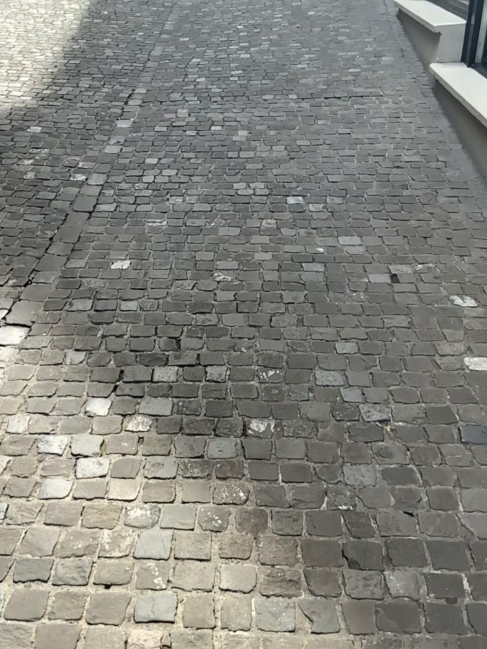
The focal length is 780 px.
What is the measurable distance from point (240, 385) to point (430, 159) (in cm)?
256

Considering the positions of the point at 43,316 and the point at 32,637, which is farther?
the point at 43,316

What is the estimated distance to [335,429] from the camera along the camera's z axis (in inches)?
98.2

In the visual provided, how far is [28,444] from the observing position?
2398 mm

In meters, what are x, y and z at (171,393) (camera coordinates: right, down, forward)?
(-0.25, 0.23, 2.67)

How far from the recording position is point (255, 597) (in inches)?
74.8

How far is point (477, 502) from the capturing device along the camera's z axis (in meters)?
2.20

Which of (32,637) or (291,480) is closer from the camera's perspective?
(32,637)

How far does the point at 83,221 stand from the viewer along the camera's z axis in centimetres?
394

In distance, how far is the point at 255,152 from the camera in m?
4.78

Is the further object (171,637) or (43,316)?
(43,316)

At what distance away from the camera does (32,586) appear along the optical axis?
1910 millimetres

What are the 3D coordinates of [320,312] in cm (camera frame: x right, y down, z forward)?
(31, -5, 317)

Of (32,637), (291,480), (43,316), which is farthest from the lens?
(43,316)

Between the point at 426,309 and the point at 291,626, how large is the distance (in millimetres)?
1682

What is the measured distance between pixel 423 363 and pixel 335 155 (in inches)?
87.3

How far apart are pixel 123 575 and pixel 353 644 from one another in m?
0.57

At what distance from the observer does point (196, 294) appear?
130 inches

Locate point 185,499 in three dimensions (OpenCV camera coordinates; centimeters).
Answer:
(-16, 48, 219)

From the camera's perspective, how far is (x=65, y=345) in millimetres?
2926

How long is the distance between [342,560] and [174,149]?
11.1 ft

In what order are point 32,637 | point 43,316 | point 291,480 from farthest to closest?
point 43,316 → point 291,480 → point 32,637

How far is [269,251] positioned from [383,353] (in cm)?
97
